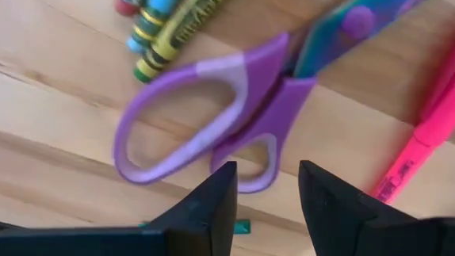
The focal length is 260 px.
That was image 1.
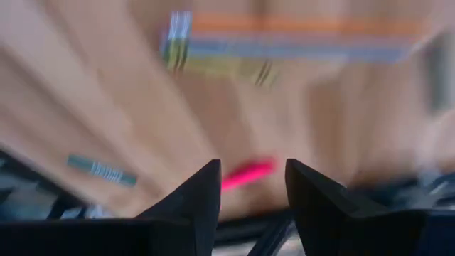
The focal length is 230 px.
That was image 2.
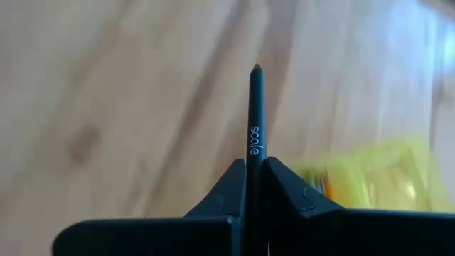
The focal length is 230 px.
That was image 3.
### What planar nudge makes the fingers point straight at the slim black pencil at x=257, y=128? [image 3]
Right 0.1 cm, up 1.8 cm

